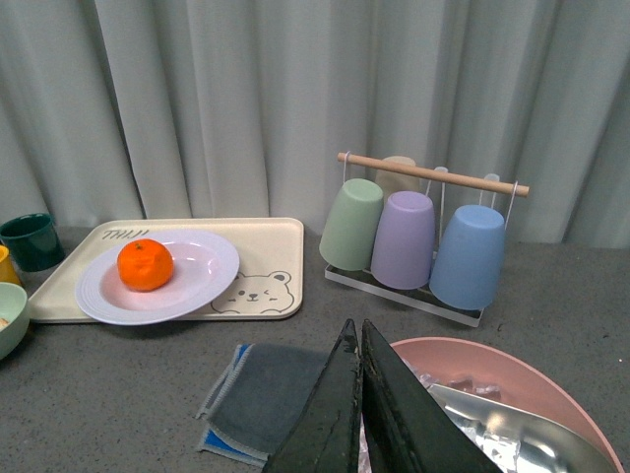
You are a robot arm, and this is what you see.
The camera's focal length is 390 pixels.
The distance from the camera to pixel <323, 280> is 0.60 m.
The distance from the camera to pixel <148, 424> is 0.39 m.
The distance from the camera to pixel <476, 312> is 0.51 m.
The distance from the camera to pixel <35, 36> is 0.56 m.
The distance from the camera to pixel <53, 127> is 0.64 m.
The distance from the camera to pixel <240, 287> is 0.58 m.
